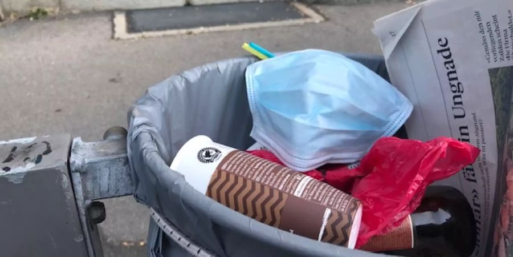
How far is the blue surgical face mask located at (321, 108) from where the picture was taken?
A. 224 cm
B. 78 cm
C. 46 cm
D. 132 cm
B.

How far is the crumpled red plastic located at (393, 177) from where the picture was taken?
A. 33 cm
B. 15 cm
C. 7 cm
D. 72 cm
D.

How far is the paper coffee cup located at (269, 192) from where the picture was taken?
A. 103 cm
B. 161 cm
C. 42 cm
D. 66 cm
D.

